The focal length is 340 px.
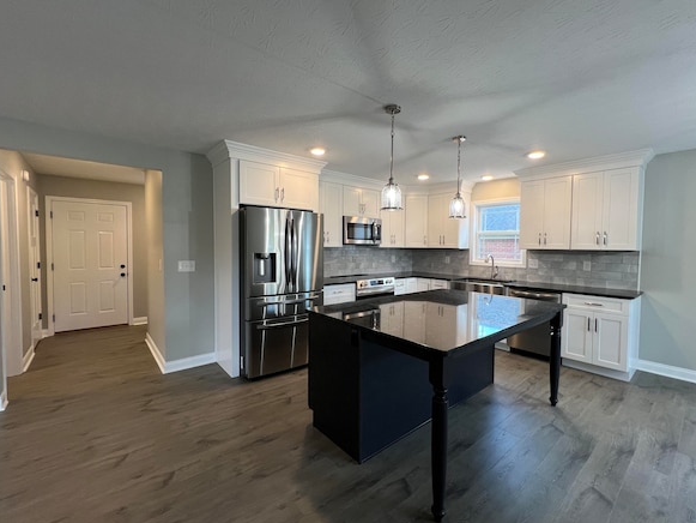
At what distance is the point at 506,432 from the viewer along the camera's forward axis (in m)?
2.45

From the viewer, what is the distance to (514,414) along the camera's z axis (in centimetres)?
270

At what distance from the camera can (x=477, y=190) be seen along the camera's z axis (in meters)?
5.13

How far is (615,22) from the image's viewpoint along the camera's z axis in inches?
56.5

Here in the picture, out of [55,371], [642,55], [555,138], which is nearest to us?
[642,55]

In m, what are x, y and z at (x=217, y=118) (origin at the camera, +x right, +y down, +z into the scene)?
(-1.02, -1.13, 2.68)

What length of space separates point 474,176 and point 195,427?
435 centimetres

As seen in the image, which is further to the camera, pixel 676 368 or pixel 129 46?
pixel 676 368

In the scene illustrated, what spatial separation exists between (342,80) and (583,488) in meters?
2.77

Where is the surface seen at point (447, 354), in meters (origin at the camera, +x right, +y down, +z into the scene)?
(0.47, 0.44, 1.58)

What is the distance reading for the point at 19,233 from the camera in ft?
12.5

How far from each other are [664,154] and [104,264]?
25.5 feet

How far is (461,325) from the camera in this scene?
206 centimetres

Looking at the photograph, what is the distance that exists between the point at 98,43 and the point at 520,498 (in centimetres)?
324

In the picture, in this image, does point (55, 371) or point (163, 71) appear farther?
point (55, 371)

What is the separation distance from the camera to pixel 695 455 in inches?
84.3

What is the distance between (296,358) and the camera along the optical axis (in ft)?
12.1

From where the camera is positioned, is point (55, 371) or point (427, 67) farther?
point (55, 371)

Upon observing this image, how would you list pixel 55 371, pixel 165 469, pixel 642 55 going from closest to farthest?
1. pixel 642 55
2. pixel 165 469
3. pixel 55 371

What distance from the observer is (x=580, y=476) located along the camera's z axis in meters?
1.98

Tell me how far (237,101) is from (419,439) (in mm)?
2707

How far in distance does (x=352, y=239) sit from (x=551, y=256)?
8.75 feet

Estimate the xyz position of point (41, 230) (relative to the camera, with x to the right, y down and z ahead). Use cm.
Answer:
(-453, -46, 520)
